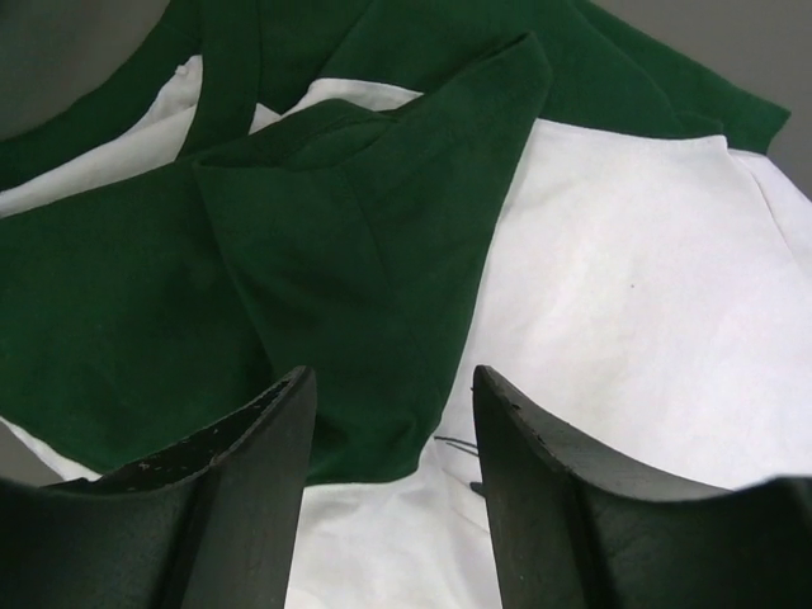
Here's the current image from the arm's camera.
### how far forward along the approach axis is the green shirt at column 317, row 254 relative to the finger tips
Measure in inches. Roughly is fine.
about 3 in

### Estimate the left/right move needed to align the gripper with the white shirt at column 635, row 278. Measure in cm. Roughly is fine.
right by 13 cm

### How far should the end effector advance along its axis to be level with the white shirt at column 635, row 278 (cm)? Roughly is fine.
about 10 cm

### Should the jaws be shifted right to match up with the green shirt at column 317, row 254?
nope

